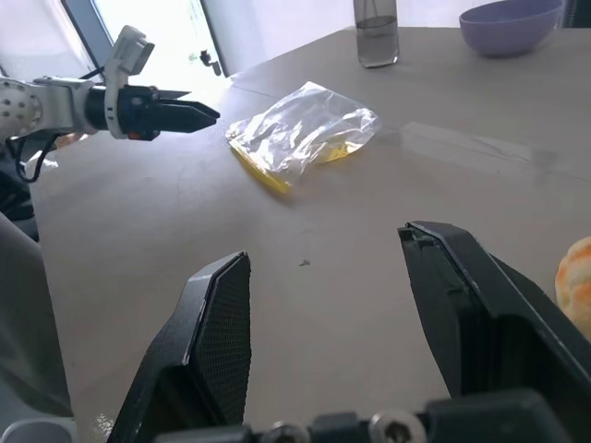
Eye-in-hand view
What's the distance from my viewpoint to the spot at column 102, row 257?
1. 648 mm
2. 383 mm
2. 383 mm
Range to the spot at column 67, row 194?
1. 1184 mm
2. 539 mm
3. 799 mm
2. 539 mm
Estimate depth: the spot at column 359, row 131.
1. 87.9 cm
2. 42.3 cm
2. 42.3 cm
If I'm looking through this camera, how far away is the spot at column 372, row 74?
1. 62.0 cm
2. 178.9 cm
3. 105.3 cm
1. 62.0 cm
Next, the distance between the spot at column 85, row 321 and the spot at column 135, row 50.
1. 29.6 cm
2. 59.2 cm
1. 29.6 cm
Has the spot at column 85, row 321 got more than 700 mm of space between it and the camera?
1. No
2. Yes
1. No
